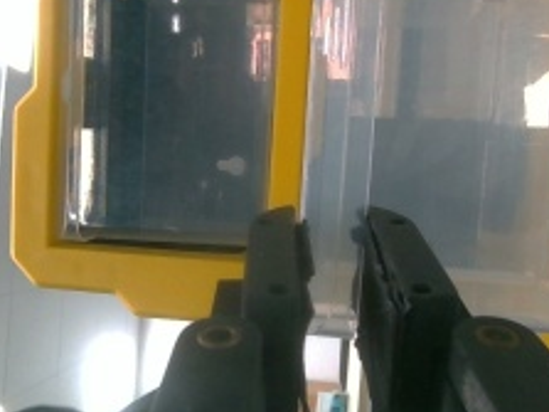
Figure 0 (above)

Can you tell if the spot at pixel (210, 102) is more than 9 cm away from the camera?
Yep
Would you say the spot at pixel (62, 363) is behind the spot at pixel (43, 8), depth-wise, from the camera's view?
Yep
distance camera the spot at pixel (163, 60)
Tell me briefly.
Depth: 21.0 cm.
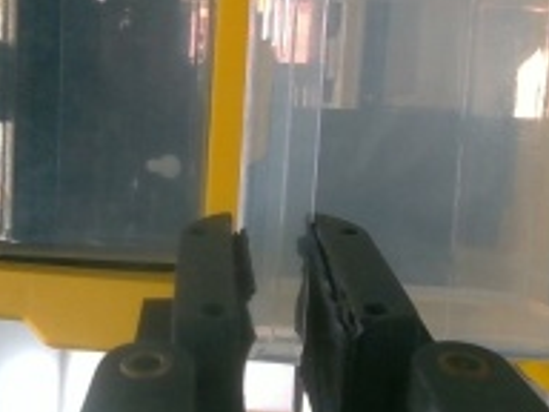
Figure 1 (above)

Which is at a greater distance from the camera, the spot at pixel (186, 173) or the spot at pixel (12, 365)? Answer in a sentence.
That's the spot at pixel (12, 365).
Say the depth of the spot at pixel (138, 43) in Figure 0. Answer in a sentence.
That's 21.1 cm.
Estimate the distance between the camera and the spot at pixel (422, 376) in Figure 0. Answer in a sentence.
I'd say 7.7 cm.
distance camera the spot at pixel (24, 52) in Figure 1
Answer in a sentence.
It's about 20.0 cm away.
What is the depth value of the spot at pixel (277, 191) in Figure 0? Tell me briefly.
20.0 cm, roughly.
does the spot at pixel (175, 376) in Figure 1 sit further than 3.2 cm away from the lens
Yep
